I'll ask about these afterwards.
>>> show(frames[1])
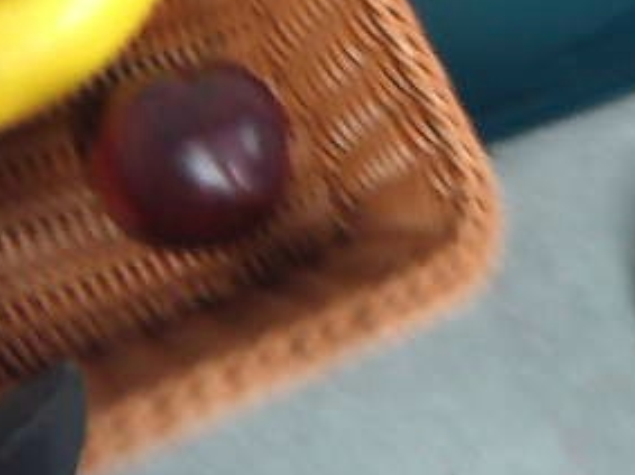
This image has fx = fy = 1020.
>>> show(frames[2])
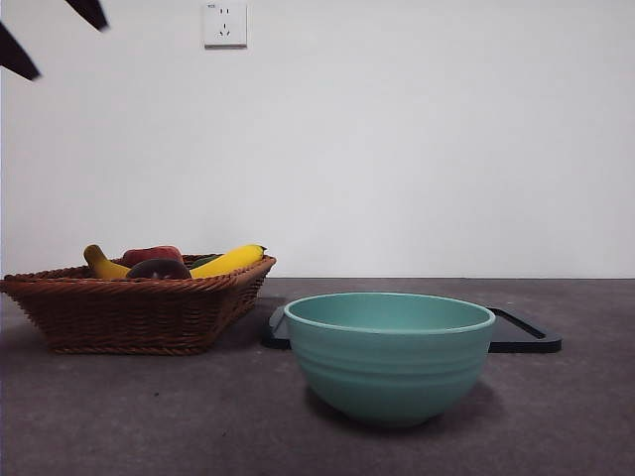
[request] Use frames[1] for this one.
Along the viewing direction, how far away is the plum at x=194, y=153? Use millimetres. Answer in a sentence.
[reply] The depth is 287 millimeters.
